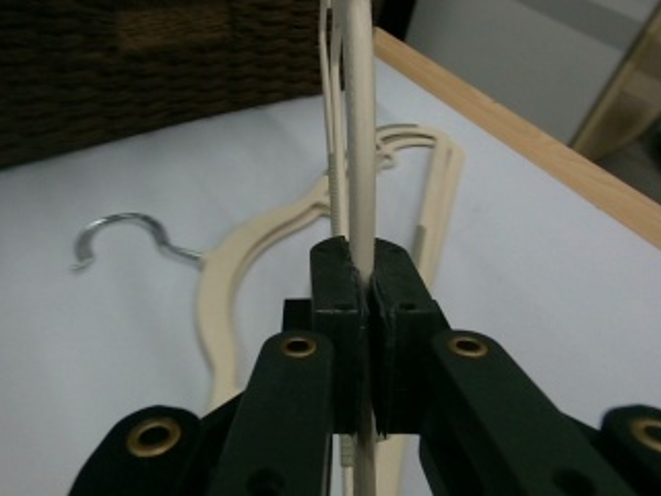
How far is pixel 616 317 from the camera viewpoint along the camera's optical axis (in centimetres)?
28.9

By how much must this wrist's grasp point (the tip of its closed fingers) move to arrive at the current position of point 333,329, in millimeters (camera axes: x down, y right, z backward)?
(8, -4, 32)

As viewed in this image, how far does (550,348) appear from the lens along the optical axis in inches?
10.45

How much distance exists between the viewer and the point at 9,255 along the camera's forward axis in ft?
0.83

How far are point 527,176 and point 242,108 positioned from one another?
9.75 inches

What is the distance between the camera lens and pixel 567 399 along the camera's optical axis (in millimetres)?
244

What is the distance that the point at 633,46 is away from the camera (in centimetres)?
116.2

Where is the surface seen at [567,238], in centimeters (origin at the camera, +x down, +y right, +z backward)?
(-0.7, 17.3, -33.4)

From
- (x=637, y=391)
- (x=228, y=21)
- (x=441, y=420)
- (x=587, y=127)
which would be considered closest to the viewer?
(x=441, y=420)

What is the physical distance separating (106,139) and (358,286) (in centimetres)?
30.0

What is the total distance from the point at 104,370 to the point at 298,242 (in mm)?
134

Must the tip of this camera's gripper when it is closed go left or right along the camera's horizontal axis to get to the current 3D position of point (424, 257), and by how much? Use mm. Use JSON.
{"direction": "right", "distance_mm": 56}

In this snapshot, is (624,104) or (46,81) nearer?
(46,81)

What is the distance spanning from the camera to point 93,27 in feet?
0.89

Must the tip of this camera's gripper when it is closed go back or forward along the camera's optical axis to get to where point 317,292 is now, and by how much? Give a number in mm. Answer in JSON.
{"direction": "back", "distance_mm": 26}

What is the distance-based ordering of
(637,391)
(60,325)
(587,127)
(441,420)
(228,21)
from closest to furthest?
(441,420)
(60,325)
(637,391)
(228,21)
(587,127)

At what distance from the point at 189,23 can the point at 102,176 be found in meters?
0.12

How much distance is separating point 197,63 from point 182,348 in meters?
0.21

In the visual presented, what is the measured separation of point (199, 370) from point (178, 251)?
81 mm

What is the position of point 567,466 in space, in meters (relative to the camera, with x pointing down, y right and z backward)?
(0.024, 0.026, -0.050)

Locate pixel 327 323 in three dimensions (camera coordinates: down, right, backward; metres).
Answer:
(0.014, -0.001, -0.081)

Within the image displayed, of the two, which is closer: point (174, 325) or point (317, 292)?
point (317, 292)

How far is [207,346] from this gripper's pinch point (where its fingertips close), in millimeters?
144

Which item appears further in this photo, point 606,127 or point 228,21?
point 606,127

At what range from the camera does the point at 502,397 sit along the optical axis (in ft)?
0.20

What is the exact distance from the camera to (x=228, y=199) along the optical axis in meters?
0.31

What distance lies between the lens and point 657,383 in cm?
25.9
